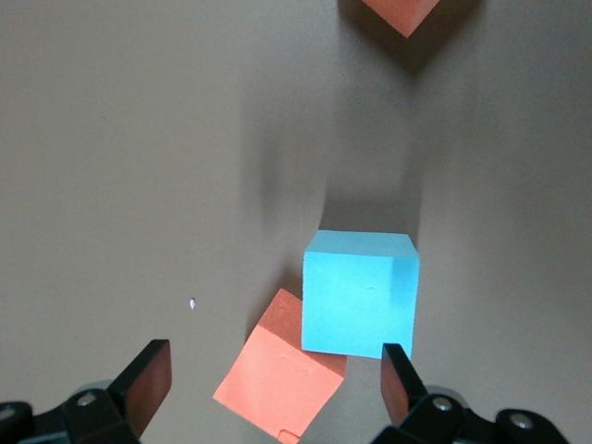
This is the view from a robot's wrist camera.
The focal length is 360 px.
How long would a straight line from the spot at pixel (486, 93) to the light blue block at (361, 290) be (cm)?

Approximately 14.3 cm

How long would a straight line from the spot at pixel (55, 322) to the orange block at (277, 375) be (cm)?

Approximately 22.5 cm

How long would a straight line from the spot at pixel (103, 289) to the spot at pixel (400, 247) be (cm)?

Approximately 24.3 cm

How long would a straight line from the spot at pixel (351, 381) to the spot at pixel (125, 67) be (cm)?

Approximately 28.6 cm

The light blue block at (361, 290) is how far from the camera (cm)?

Approximately 19.5 cm

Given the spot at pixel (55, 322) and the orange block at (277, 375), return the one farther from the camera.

The spot at pixel (55, 322)

